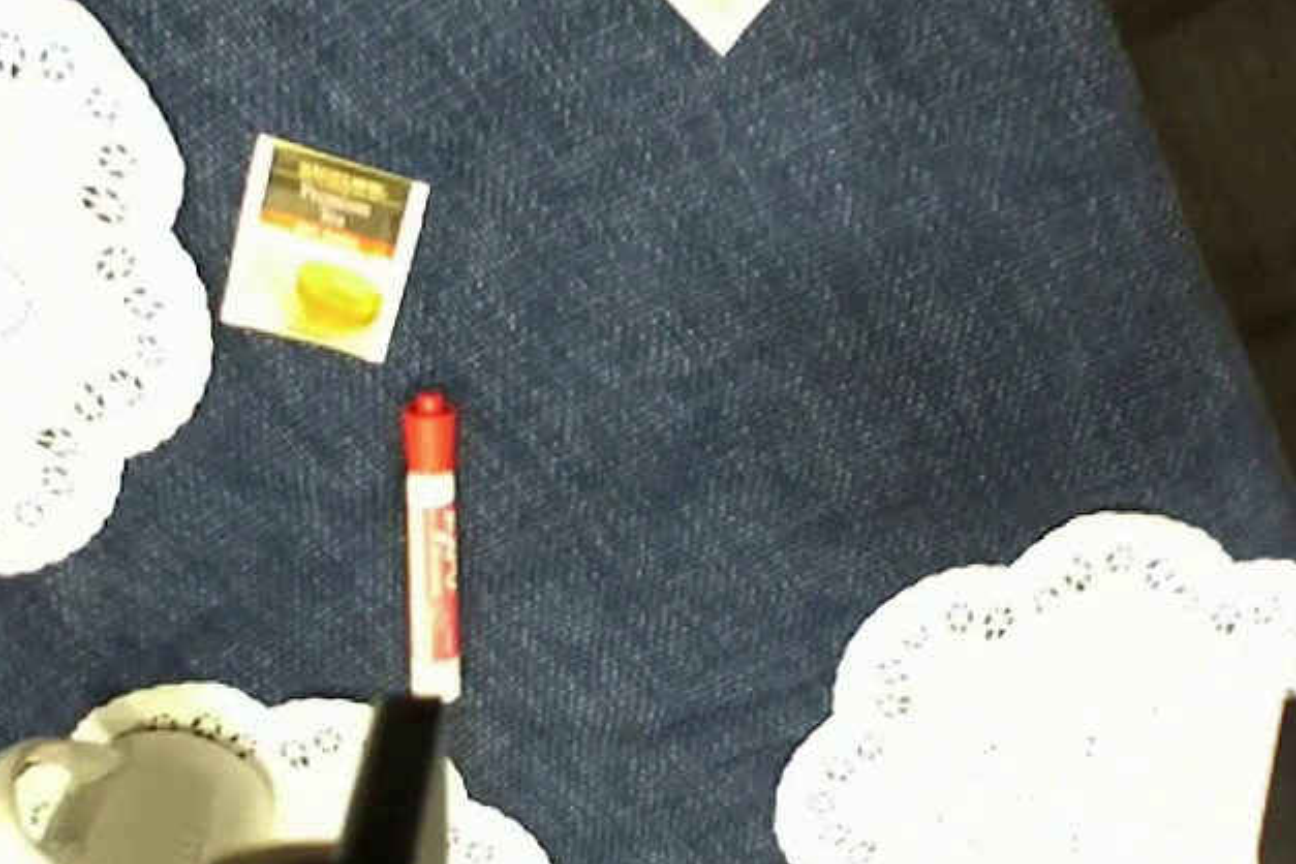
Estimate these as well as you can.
Drawing a vertical divider line midway between the mug at (164, 825) and the marker at (433, 552), which side of it is the mug at (164, 825) on, left or right?
1: right
2: left
2
Which word wrongly describes where the mug at (164, 825) is relative to the marker at (433, 552), left or right?
1: left
2: right
2
With y pointing up, when moving the mouse from the tea packet at (325, 249) to the marker at (433, 552), is the vertical offset negative or positive?
1: positive
2: negative
2
